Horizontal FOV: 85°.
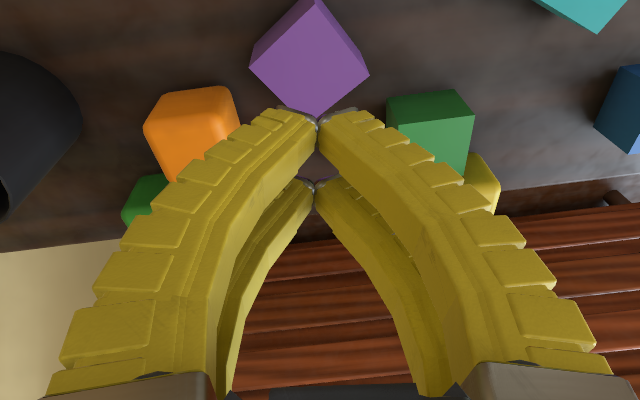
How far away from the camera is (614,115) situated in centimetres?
28.2

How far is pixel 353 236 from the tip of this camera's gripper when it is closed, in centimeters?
3.7

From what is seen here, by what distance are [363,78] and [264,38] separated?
0.072 meters

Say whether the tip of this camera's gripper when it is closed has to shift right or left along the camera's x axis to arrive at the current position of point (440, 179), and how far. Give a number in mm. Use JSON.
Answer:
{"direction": "right", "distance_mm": 37}

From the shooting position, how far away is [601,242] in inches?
45.13

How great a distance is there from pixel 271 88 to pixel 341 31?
5.8 centimetres

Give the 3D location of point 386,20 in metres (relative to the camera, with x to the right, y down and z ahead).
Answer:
(0.045, -0.122, 0.240)

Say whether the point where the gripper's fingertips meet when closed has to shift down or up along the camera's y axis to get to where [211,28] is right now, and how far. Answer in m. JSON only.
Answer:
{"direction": "up", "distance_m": 0.099}

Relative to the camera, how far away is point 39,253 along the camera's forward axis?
2.883 ft

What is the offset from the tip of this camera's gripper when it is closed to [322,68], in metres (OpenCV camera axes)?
(0.004, -0.064, 0.070)

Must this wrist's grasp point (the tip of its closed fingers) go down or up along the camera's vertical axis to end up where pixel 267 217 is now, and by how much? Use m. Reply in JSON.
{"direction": "down", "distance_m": 0.023}

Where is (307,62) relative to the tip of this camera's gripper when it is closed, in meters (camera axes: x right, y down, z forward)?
(-0.005, -0.067, 0.067)

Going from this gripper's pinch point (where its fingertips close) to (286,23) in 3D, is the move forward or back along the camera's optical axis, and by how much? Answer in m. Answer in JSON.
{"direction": "forward", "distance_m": 0.067}

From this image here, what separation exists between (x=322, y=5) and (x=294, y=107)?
0.064m

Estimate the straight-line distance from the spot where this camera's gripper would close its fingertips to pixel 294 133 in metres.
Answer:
0.028

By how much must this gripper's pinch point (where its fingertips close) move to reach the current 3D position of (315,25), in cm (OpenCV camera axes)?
(0.0, -8.2, 5.4)

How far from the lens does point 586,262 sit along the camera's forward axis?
1.089 metres

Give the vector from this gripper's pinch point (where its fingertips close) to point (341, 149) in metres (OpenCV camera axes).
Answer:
(0.009, 0.000, -0.028)

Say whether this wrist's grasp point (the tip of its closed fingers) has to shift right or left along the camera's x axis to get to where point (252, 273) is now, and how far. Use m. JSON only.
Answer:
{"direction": "left", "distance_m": 0.019}

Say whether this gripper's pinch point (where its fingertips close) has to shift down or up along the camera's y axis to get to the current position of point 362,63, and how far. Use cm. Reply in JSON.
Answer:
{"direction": "up", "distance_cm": 7.0}
